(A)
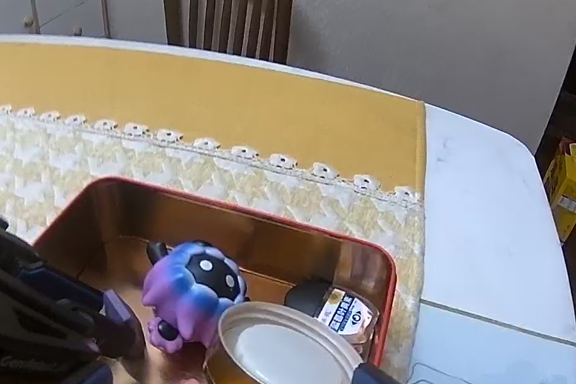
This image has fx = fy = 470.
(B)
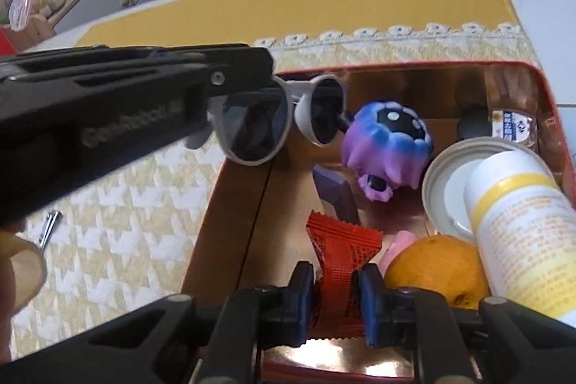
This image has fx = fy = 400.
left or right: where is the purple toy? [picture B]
right
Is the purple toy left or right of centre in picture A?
left
